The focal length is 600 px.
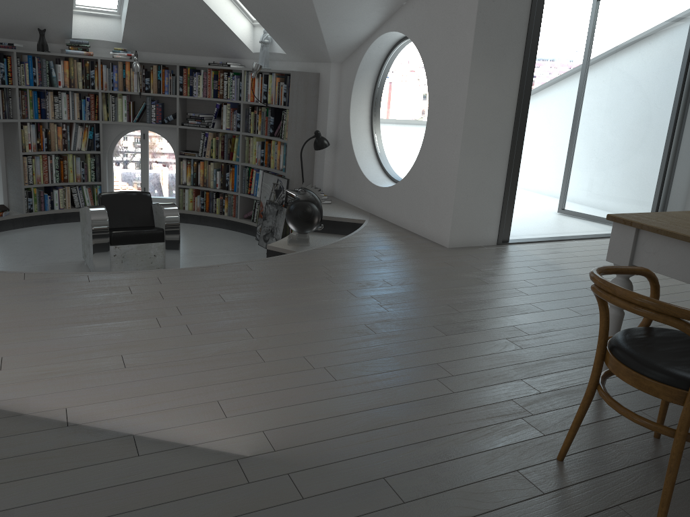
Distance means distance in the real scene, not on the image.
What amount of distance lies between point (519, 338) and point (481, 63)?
2395mm

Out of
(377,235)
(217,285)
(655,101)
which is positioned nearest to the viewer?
(217,285)

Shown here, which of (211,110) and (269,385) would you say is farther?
(211,110)

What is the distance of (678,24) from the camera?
78.0ft

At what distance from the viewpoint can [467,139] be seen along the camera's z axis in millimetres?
4786

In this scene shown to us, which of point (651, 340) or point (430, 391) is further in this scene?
point (430, 391)

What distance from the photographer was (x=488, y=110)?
15.7 ft

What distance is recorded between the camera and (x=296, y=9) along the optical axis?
5.60 m

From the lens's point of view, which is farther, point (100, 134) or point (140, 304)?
point (100, 134)

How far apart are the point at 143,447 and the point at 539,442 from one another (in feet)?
4.71

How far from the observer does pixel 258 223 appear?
737 cm

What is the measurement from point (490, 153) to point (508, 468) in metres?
3.29

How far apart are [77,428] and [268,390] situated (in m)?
0.73

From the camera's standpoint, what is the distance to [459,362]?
287cm

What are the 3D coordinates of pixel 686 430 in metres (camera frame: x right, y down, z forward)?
(1.00, 0.55, 1.74)

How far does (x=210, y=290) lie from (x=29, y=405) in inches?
56.2

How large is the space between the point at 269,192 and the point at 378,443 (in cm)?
525

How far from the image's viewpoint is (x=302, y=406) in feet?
7.78

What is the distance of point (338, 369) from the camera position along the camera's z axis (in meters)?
2.71

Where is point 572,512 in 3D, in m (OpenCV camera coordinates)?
(0.71, 0.86, 1.88)

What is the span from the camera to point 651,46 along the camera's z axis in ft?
79.8

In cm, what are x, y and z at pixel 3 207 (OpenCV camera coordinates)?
(-400, -39, 699)

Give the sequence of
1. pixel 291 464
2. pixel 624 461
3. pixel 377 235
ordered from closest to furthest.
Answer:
pixel 291 464
pixel 624 461
pixel 377 235
